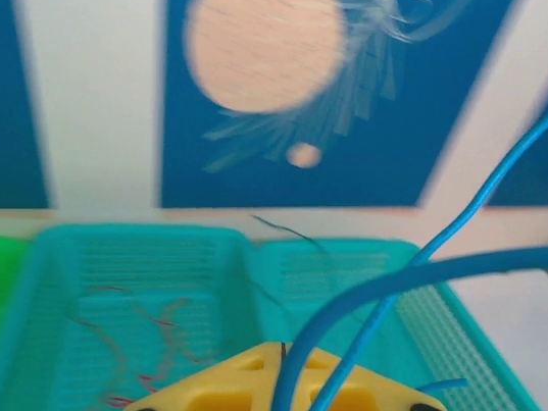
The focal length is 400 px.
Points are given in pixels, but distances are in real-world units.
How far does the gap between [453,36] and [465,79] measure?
67 millimetres

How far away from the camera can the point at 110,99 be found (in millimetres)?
435

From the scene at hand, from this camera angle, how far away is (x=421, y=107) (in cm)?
54.3

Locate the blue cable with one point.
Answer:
(482,264)

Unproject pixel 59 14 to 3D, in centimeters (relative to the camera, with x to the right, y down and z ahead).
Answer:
(-20.0, -17.9, 37.8)

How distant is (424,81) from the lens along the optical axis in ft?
1.706

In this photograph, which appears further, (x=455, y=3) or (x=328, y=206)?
(x=328, y=206)

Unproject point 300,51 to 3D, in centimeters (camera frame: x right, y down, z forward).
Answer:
(3.0, -17.4, 45.7)

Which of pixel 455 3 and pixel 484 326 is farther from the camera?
pixel 484 326

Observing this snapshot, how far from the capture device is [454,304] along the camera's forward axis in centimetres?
52.0

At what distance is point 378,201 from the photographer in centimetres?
62.7

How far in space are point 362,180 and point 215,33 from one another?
0.294 m

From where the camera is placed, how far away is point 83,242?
0.504m

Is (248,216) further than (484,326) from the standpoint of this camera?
No

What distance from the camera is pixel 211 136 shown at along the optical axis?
19.33 inches

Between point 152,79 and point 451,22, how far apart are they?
35.7 cm

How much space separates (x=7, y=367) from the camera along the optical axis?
34.9 cm

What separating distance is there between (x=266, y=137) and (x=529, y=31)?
0.366m
